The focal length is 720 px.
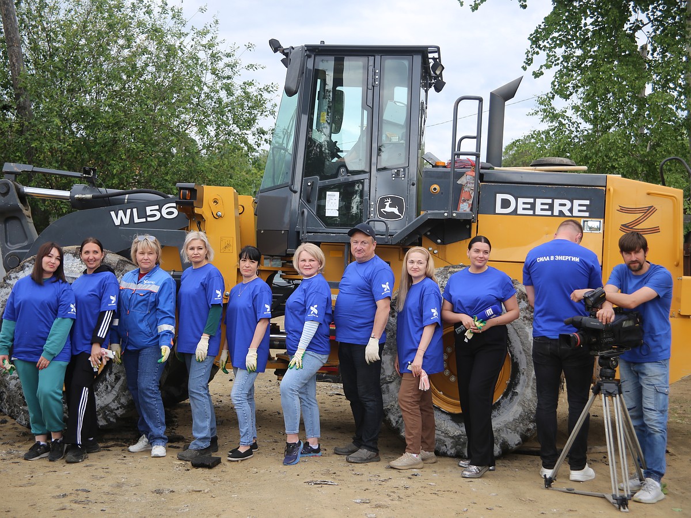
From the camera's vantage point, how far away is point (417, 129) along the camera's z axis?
254 inches

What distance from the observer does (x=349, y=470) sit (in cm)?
549

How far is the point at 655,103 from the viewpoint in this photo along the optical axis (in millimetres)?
12625

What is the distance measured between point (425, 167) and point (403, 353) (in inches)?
74.6

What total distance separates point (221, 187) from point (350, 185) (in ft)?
3.86

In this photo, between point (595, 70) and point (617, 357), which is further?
point (595, 70)

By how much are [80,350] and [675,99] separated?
11446 millimetres

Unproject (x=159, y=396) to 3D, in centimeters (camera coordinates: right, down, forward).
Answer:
(-154, 115, 596)

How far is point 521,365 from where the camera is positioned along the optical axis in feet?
19.7

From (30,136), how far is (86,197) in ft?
24.0

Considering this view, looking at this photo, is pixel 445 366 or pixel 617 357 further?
pixel 445 366

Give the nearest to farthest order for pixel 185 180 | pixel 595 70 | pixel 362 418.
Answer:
pixel 362 418
pixel 595 70
pixel 185 180

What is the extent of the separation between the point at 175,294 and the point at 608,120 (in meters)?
10.0

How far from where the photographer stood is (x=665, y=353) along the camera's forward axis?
502 cm

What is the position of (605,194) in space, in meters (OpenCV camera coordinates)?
(2.32, -0.58, 6.40)

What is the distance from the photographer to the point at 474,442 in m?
5.47

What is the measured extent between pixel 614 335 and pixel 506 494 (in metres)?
1.34

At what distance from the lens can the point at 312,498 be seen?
4801mm

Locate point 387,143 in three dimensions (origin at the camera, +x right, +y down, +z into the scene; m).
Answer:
(0.38, -1.03, 6.43)

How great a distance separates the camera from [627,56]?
13641 mm

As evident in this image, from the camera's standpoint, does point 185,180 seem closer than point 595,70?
No

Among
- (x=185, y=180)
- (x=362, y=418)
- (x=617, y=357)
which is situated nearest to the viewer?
(x=617, y=357)

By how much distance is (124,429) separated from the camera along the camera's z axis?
22.4 ft
